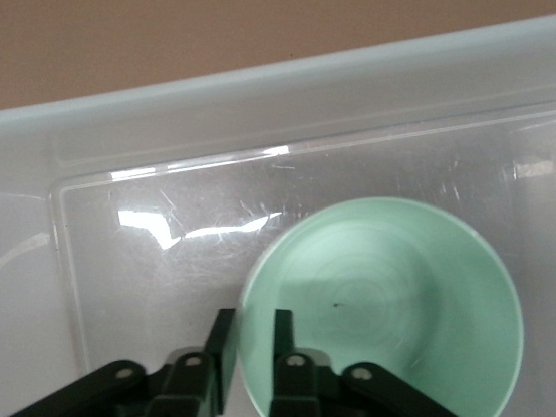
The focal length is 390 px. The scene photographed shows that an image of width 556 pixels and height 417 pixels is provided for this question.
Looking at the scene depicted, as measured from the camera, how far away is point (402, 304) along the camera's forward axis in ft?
0.68

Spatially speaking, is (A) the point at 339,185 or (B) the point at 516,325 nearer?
(B) the point at 516,325

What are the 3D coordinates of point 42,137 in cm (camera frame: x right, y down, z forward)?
(-8.5, -2.5, 13.8)

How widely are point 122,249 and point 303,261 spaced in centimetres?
10.2

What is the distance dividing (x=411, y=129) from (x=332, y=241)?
0.241 ft

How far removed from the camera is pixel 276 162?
212mm

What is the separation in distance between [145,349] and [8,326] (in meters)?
0.08

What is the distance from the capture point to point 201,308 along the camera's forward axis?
21.9 cm

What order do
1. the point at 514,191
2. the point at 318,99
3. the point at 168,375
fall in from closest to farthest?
the point at 168,375, the point at 318,99, the point at 514,191

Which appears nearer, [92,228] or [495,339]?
[495,339]

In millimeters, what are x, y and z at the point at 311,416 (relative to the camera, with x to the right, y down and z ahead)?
(8, 47, 88)

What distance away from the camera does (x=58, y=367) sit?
215mm

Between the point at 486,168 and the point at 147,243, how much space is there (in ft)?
0.62

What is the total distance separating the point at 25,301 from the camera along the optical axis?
0.22 metres

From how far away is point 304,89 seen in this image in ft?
0.42

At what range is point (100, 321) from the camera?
0.22 m

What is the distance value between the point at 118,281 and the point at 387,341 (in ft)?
0.50

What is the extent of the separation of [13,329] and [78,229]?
0.07m

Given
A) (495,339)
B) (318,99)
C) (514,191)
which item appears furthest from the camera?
(514,191)

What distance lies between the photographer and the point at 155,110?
128 mm

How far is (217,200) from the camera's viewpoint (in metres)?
0.21

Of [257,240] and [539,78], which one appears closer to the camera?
[539,78]

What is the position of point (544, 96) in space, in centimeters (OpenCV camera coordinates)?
(13.2, -5.6, 19.0)
